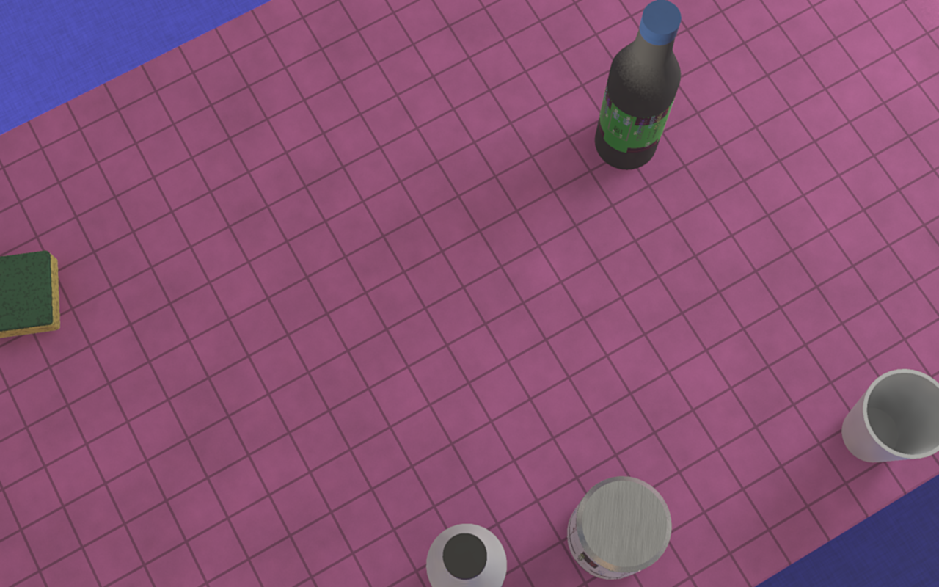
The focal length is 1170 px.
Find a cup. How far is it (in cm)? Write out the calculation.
Location: (895, 418)
Edge pixels: (890, 371), (890, 460)
Size in pixels = 460 - 371 = 89 px
Real size: about 7.3 cm
Depth = focal length * real size / size in pixels = 1170 * 7.3 / 89 = 96.0 cm
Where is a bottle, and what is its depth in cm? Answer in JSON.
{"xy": [466, 558], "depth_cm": 78.0}
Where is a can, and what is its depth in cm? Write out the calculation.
Location: (619, 527)
Edge pixels: (585, 495), (653, 563)
Size in pixels = sqrt((653 - 585)^2 + (563 - 495)^2) = 96 px
Real size: about 7.3 cm
Depth = focal length * real size / size in pixels = 1170 * 7.3 / 96 = 89.0 cm
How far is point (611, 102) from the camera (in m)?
1.004
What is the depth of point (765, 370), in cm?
105.1
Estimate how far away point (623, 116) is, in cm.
100.5
